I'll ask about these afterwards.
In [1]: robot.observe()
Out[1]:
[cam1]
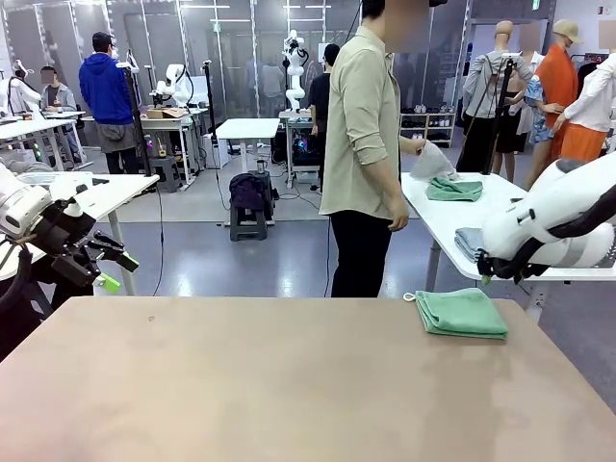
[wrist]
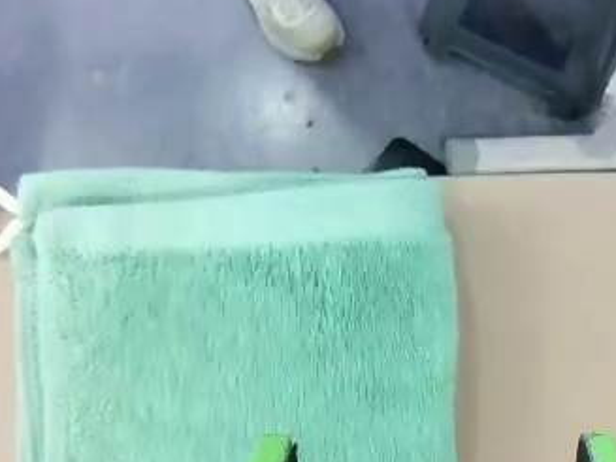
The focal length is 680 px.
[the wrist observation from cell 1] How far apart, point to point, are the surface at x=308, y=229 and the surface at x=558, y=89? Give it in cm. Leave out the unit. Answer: 94.0
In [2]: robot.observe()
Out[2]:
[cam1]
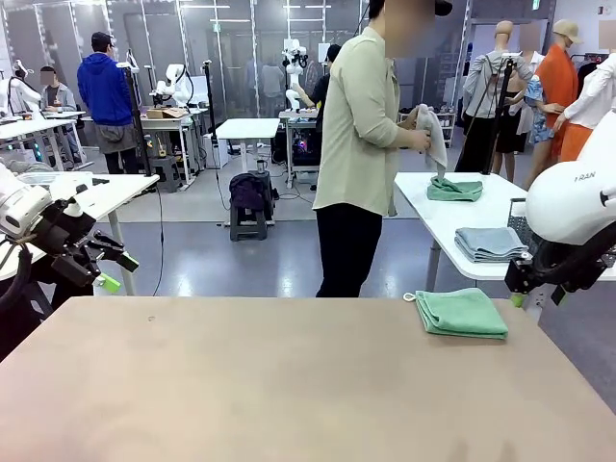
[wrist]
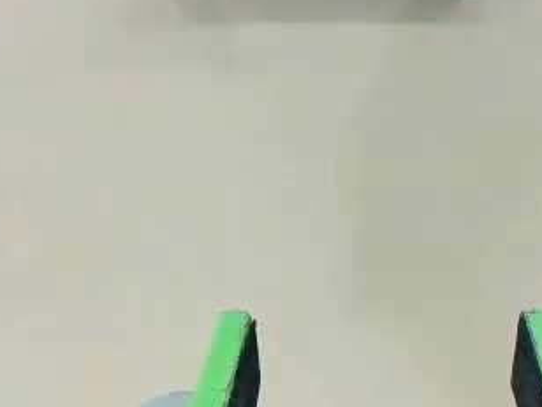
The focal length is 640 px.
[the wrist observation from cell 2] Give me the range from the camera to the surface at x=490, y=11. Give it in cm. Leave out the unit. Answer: 30.3
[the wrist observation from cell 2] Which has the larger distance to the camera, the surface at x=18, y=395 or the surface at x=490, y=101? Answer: surface at x=18, y=395
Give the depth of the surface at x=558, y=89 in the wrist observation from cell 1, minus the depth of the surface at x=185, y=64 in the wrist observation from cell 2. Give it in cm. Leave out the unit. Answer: 73.2
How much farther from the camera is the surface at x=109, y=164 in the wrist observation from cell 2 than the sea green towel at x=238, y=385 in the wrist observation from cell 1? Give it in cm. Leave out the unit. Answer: 9.9
